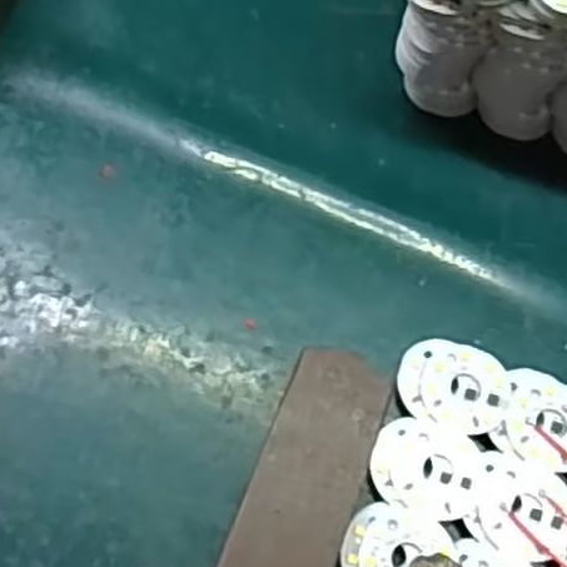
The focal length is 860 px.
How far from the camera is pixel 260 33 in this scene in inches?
14.76

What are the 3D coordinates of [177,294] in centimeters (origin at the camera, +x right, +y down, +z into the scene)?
(-4.1, 0.4, 32.9)

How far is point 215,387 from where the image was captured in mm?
317

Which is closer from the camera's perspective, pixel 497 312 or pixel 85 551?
pixel 85 551

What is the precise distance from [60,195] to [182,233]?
5.3 cm

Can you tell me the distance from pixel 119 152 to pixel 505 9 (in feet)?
0.526

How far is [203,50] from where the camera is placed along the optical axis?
0.370 m

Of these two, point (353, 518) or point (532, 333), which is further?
point (532, 333)

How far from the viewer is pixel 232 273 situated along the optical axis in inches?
13.14

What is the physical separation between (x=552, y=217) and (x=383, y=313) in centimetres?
8.0

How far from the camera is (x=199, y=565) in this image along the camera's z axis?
297 millimetres

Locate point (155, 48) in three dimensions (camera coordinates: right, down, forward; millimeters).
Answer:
(-57, -104, 370)

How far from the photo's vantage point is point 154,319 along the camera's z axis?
1.069 ft

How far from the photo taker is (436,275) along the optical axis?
13.21 inches

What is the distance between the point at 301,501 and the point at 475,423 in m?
0.067

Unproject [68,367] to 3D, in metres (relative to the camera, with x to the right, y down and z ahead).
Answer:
(-0.080, 0.031, 0.318)

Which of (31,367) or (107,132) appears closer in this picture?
(31,367)

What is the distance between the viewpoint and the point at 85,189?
34.5 centimetres

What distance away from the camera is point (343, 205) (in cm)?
34.6

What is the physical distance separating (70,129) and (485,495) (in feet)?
0.706

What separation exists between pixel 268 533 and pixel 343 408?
4.8 cm
